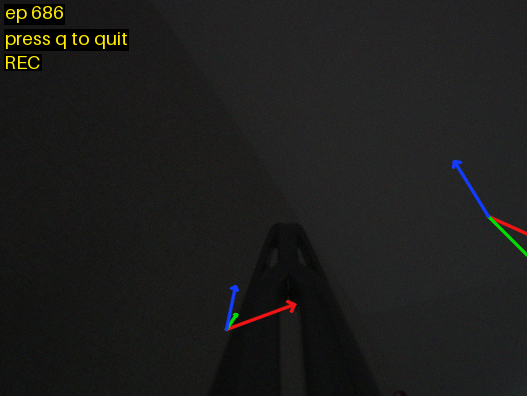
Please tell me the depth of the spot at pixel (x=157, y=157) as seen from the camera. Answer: 9.1 inches
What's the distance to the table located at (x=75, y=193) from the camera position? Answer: 6.6 inches
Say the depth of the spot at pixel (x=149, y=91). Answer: 10.3 inches
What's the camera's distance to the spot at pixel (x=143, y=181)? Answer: 8.3 inches
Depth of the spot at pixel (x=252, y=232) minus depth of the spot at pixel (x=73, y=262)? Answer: 5.5 inches
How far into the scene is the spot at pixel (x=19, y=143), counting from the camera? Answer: 6.0 inches
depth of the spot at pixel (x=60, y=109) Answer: 7.1 inches
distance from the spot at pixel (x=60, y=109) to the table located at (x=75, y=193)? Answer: 2.4 inches
